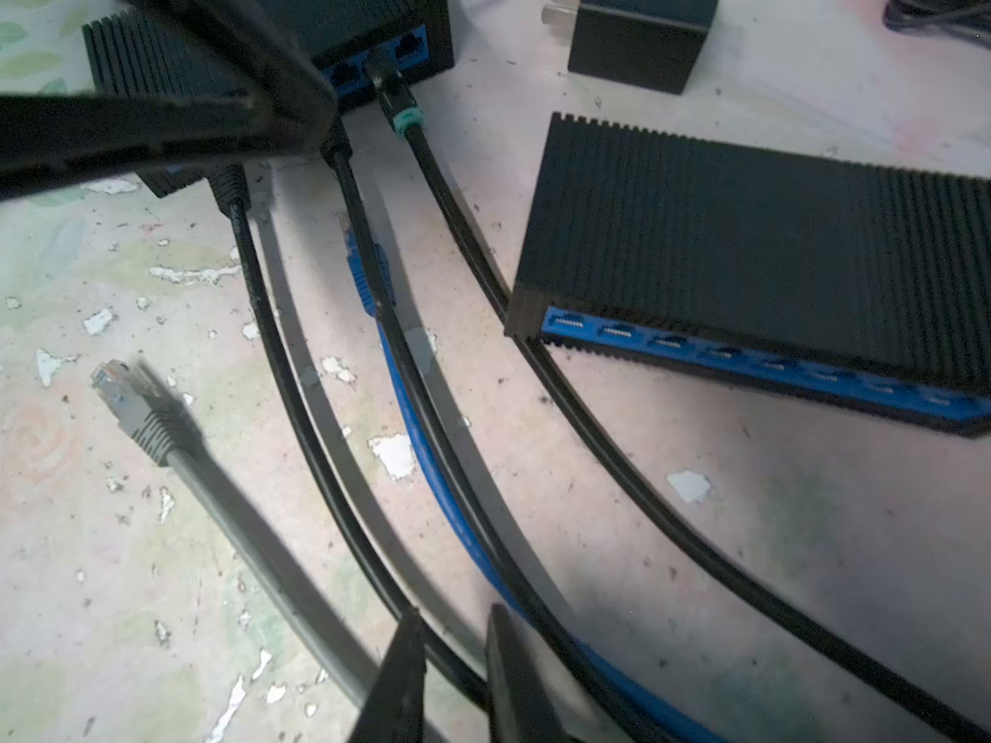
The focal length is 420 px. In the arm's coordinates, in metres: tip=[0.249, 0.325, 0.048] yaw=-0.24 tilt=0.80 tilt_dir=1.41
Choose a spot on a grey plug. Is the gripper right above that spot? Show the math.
Grey plug: pixel (127, 392)
Where the gripper would land: (454, 606)
Gap right in the image: about -0.112 m
Gap up in the image: about 0.064 m
Image right, in the arm's axes = (cos(yaw), sin(yaw)) = (cos(-0.24), sin(-0.24)) = (0.971, -0.238)
Image up, in the arm's axes = (-sin(yaw), cos(yaw)) = (0.238, 0.971)
Move = gap right * image right + gap up * image up = -0.112 * (0.971, -0.238) + 0.064 * (0.238, 0.971) = (-0.094, 0.089) m
Goal = tip + move = (0.249, 0.325) + (-0.094, 0.089) = (0.155, 0.414) m
Distance to move = sqrt((-0.094)^2 + 0.089^2) = 0.129 m
Lined up (within 0.02 m)? 0.129 >= 0.02, so no
